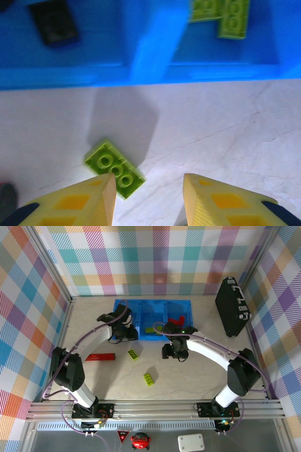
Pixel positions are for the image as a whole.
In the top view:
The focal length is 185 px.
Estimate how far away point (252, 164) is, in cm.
26.9
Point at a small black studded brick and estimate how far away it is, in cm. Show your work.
Location: (54, 24)
Endpoints: (37, 30), (71, 15)
Size in the image = √((71 - 37)² + (30 - 15)²) = 37 px
True size ≈ 3.1 cm
Depth = focal length × true size / size in the image = 185 × 3.1 / 37 = 15.5 cm
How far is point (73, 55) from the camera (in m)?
0.18
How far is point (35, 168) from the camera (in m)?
0.19
